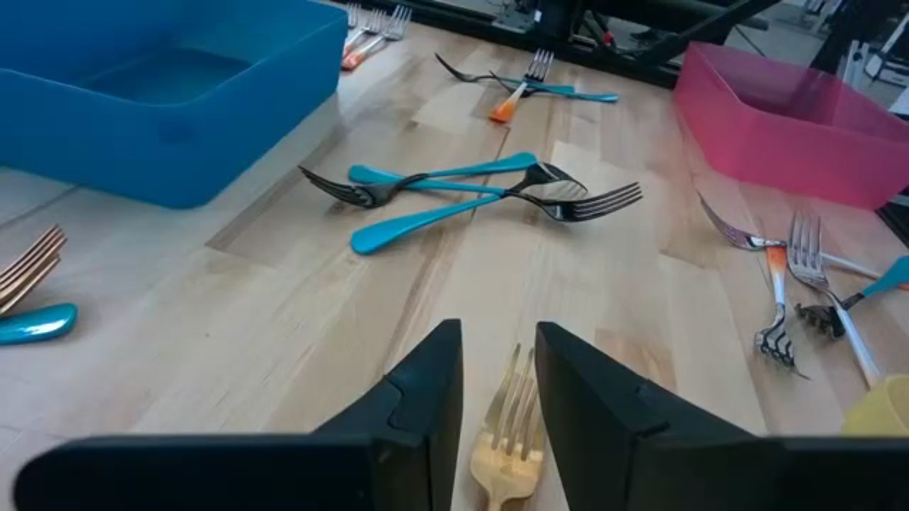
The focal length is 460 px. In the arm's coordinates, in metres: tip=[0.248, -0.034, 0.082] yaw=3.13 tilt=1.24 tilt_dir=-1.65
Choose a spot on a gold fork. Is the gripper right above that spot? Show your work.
Gold fork: pixel (507, 440)
Where the gripper would land: (434, 509)
Gap right in the image ≈ 0.031 m
Gap up in the image ≈ 0.029 m
Image right, in the arm's axes = (cos(yaw), sin(yaw)) = (cos(3.13), sin(3.13)) = (-1.000, 0.012)
Image up, in the arm's axes = (-sin(yaw), cos(yaw)) = (-0.012, -1.000)
Move = gap right × image right + gap up × image up = 0.031 × (-1.000, 0.012) + 0.029 × (-0.012, -1.000) = (-0.031, -0.029) m
Goal = tip + move = (0.248, -0.034) + (-0.031, -0.029) = (0.217, -0.063) m
Length of the move = √((-0.031)² + (-0.029)²) = 0.042 m
Lined up (within 0.02 m)? 0.042 ≥ 0.02, so no
